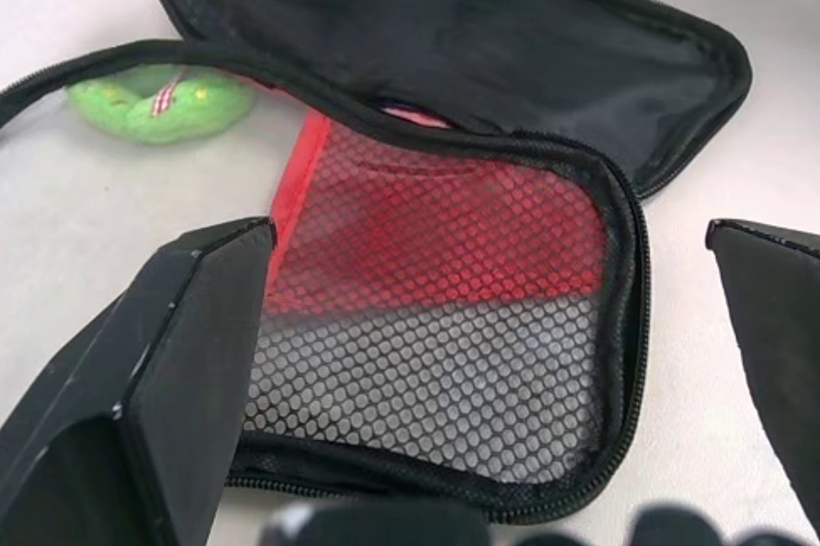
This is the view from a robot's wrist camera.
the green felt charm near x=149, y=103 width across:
3.1cm
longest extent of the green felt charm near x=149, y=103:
7.2cm
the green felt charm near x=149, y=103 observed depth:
25.7cm
